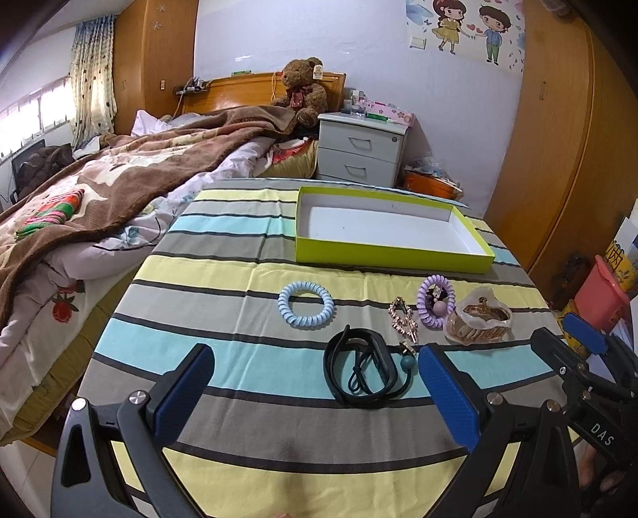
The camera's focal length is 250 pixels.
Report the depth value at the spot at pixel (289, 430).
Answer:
Approx. 14.5 cm.
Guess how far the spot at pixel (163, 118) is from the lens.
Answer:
Approx. 142.7 cm.
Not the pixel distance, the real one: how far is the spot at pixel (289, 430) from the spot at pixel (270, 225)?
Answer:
Approx. 26.1 cm.
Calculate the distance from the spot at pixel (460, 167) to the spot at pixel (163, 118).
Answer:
Approx. 223.7 cm.
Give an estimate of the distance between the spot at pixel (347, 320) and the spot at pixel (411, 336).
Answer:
Approx. 6.2 cm.
